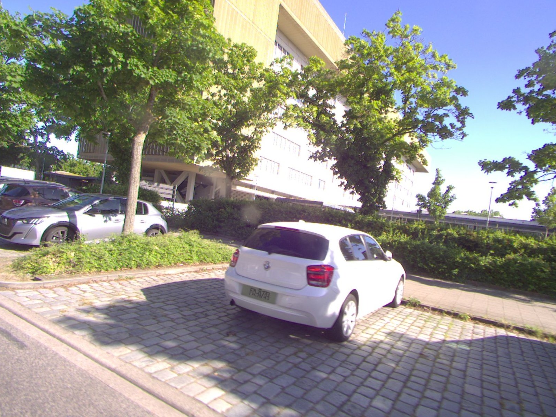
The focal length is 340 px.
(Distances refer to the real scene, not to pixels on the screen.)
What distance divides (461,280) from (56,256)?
33.1 ft

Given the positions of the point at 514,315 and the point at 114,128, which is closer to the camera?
the point at 514,315

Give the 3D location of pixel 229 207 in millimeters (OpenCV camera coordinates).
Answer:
(-2256, -47, 16127)

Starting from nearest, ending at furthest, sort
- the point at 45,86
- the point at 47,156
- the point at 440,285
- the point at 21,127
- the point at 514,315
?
the point at 514,315
the point at 45,86
the point at 440,285
the point at 21,127
the point at 47,156

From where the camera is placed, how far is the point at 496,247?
10.1 m

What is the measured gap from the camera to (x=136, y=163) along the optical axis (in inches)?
294

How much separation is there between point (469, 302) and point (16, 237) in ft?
33.1

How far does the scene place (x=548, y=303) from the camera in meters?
8.15

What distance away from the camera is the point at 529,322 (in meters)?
6.15

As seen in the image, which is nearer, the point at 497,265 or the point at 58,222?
the point at 58,222

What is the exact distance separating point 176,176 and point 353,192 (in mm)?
36257

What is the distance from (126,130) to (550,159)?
1984cm

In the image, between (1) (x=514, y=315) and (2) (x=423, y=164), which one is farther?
(2) (x=423, y=164)

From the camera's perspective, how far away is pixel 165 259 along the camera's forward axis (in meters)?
7.58

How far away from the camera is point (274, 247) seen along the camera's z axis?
4.37 metres

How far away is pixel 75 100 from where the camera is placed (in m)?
7.17

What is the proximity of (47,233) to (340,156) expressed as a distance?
9939mm

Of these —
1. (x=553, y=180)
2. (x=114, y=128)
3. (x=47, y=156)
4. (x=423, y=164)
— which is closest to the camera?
(x=114, y=128)

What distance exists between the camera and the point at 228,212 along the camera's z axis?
15175 millimetres

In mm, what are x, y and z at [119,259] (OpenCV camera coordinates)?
(-3040, 949, 6705)

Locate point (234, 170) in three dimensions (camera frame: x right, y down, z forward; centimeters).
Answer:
(-227, -190, 1789)

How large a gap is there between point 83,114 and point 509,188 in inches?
558

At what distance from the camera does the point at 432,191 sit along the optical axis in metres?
27.4
